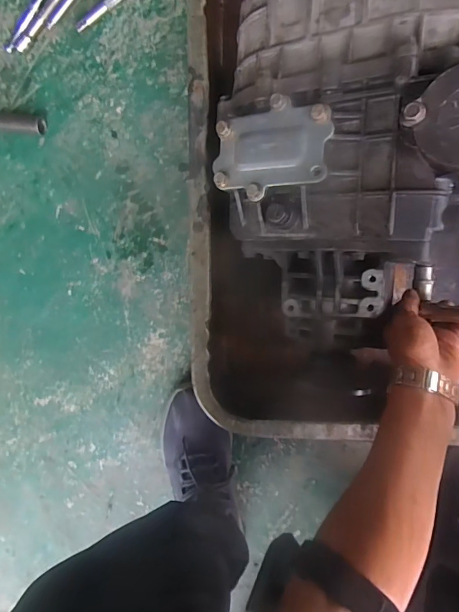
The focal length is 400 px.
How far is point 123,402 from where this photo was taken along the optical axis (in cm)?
61.0

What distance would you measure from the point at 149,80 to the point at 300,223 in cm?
34.1

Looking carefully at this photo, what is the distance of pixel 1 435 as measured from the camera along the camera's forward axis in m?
0.61

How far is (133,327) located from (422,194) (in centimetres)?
41.4

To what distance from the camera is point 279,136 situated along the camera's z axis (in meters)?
0.40

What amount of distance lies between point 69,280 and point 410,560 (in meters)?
0.53

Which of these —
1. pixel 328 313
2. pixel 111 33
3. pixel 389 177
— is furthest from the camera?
pixel 111 33

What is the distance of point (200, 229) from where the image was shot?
18.75 inches

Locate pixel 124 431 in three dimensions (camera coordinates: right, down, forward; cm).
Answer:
(-16.1, 19.2, 61.3)

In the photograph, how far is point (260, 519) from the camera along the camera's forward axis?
0.61m

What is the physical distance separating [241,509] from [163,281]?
1.171ft

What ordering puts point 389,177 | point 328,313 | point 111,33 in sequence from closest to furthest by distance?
point 389,177
point 328,313
point 111,33

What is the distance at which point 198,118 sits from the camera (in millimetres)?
471

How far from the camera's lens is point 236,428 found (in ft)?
1.60

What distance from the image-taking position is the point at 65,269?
0.60 m

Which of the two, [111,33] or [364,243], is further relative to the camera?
[111,33]

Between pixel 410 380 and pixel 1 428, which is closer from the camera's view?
pixel 410 380

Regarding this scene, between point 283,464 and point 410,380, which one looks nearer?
point 410,380

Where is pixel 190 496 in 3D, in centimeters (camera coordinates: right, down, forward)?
(-5.2, 24.9, 53.2)

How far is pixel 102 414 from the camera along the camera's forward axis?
61.4cm

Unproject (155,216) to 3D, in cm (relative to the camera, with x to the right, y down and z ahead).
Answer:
(-11.0, -13.3, 58.8)

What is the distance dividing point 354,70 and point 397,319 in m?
0.24

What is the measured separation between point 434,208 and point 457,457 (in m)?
0.34
